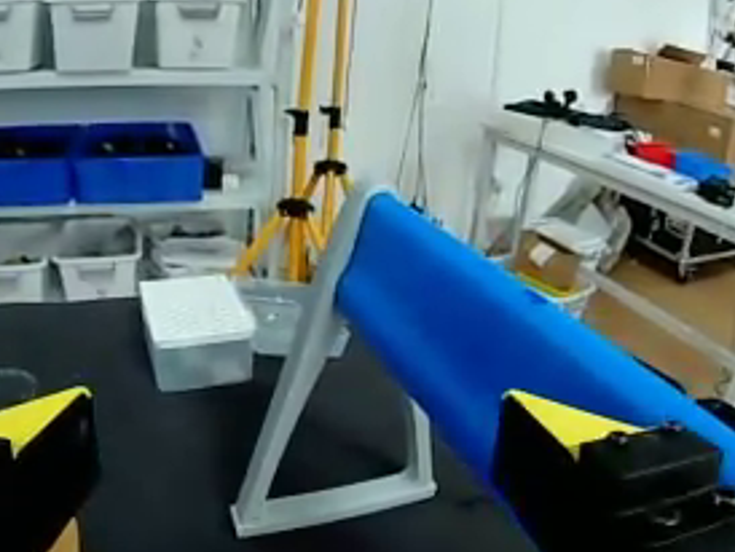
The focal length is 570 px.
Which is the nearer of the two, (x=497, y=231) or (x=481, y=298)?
(x=481, y=298)

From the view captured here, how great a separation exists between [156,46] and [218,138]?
0.734 metres

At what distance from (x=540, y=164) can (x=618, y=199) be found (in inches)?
20.77

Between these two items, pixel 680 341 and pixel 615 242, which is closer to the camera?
pixel 680 341

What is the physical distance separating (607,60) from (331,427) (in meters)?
3.215

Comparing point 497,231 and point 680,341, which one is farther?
point 497,231

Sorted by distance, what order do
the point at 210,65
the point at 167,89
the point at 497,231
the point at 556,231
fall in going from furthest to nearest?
the point at 497,231 → the point at 556,231 → the point at 167,89 → the point at 210,65

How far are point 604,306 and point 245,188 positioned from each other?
174.1cm

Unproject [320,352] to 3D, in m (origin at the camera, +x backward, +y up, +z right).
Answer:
(-0.343, -0.047, -0.028)

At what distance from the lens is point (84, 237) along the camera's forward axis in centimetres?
196.9

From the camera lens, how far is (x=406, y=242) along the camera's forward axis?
275mm

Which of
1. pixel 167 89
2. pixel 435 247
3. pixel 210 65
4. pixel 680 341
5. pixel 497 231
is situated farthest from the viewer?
pixel 497 231

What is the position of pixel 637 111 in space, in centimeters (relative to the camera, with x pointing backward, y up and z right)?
(-293.5, 89.9, 159.7)

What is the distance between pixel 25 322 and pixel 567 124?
79.29 inches

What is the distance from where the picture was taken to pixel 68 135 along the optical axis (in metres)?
1.877

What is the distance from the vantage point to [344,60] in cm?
195.0

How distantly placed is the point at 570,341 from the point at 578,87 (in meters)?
3.220

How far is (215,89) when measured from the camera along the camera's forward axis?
2.158 m

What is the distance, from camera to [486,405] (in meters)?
0.206

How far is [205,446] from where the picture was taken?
477mm

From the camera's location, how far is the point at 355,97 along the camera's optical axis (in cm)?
244.4

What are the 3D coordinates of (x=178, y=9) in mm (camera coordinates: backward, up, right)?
(-1463, 780, -549)

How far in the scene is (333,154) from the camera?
80.89 inches
